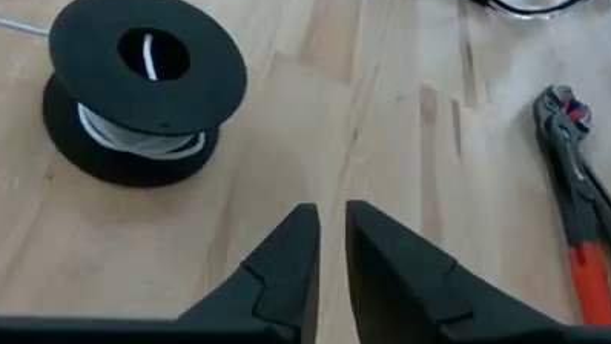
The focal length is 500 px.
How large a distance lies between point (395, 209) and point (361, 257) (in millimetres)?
139

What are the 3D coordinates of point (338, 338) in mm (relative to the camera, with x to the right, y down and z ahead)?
(11, 57, 177)

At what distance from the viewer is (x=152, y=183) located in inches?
6.84

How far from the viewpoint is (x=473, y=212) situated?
0.809 ft

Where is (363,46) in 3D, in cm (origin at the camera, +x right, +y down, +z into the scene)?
(3.3, -7.2, 28.4)

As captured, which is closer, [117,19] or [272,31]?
[117,19]

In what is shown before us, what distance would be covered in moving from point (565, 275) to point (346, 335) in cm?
13.4

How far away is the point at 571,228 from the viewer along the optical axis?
0.866 feet

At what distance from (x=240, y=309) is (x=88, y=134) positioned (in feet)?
0.437

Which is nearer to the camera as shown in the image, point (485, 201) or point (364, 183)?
point (364, 183)

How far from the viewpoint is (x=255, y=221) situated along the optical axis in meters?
0.187

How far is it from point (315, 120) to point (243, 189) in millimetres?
58

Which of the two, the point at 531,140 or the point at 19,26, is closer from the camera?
the point at 19,26

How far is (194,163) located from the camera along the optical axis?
0.186m

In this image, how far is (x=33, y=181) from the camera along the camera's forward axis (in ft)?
0.514

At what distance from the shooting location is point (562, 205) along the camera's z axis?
0.276 meters

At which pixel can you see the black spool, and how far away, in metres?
(146, 88), 0.152 metres

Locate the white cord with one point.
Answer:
(142, 137)

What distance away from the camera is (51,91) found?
0.175 metres
